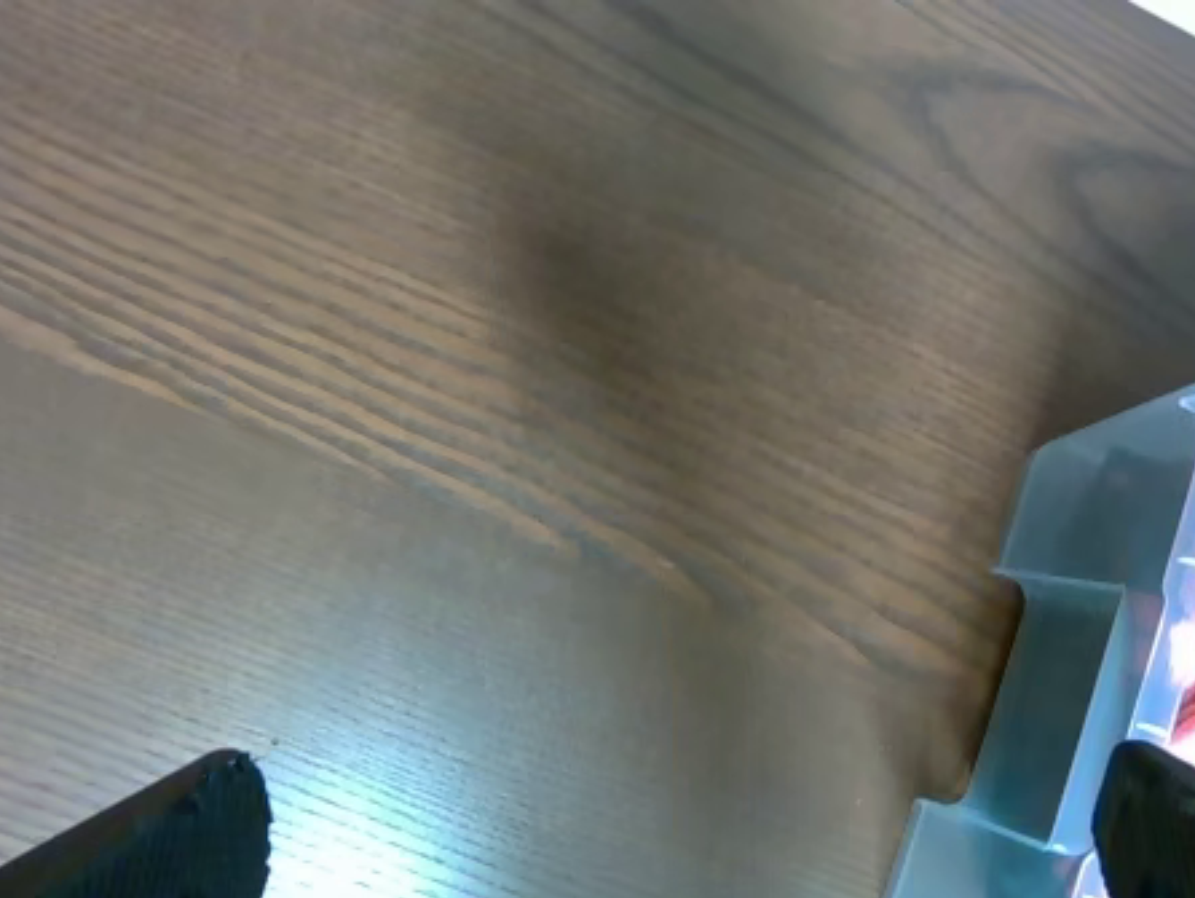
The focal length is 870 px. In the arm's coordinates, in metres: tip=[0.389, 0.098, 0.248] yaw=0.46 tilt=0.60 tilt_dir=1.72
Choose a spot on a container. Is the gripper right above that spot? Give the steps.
Container: pixel (1118, 532)
Going straight down, the gripper lands at: (520, 641)
Gap right in the picture: about 0.210 m
Gap up in the picture: about 0.043 m
Picture right, in the arm's axes = (cos(yaw), sin(yaw)) = (cos(0.46), sin(0.46)) = (0.896, 0.444)
Picture up, in the arm's axes = (-sin(yaw), cos(yaw)) = (-0.444, 0.896)
Move = gap right * picture right + gap up * picture up = 0.210 * (0.896, 0.444) + 0.043 * (-0.444, 0.896) = (0.169, 0.132) m
New position = tip + move = (0.389, 0.098) + (0.169, 0.132) = (0.558, 0.230) m
Distance to move = sqrt(0.169^2 + 0.132^2) = 0.214 m
Lined up (within 0.02 m)? 0.214 >= 0.02, so no
